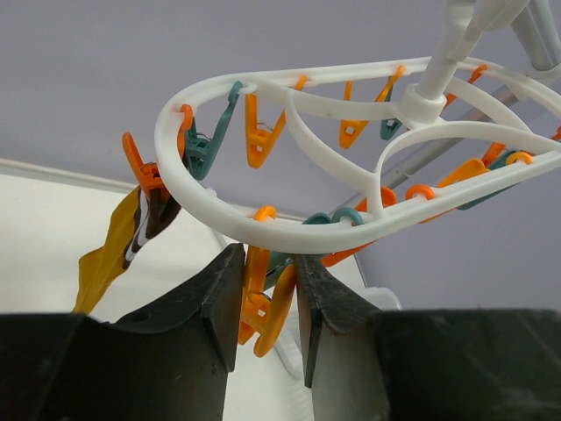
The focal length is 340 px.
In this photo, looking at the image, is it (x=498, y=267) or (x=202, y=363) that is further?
(x=498, y=267)

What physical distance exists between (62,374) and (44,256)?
48.8 cm

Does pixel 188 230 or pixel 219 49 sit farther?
pixel 188 230

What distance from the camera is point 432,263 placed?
0.808m

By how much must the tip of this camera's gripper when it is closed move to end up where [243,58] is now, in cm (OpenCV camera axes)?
(-4.4, -21.4, 28.1)

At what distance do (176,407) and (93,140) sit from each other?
0.504m

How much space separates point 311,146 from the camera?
0.162m

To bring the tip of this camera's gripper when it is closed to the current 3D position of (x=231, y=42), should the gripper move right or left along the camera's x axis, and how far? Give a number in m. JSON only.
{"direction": "left", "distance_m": 0.055}

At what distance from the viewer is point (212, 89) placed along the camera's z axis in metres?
0.185

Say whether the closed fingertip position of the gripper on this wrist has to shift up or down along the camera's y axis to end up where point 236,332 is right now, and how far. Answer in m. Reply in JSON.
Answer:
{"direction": "down", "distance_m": 0.025}

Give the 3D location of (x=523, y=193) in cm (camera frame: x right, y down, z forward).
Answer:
(49.0, -4.5, 69.1)

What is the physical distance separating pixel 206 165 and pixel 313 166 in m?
0.505

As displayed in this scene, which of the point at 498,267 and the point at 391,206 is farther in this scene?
the point at 498,267

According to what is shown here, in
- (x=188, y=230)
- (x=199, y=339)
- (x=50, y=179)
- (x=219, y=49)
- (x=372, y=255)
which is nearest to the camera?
(x=199, y=339)

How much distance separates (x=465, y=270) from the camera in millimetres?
752

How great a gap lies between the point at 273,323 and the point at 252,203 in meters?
0.593

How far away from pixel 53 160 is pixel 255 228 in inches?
19.53

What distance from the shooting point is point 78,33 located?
35.3 cm

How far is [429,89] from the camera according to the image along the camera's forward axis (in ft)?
0.603

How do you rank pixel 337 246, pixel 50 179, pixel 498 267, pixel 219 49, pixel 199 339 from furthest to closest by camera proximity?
pixel 498 267
pixel 50 179
pixel 219 49
pixel 337 246
pixel 199 339

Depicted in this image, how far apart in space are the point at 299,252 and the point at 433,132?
11.5 cm

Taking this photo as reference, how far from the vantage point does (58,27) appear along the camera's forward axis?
34.3 cm

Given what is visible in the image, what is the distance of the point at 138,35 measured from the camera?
0.371 m

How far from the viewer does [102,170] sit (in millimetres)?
532

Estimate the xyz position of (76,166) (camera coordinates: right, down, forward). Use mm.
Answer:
(-310, -74, 511)

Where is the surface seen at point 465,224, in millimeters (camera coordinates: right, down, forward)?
(411, 21, 765)

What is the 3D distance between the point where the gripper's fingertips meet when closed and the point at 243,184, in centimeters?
52.1
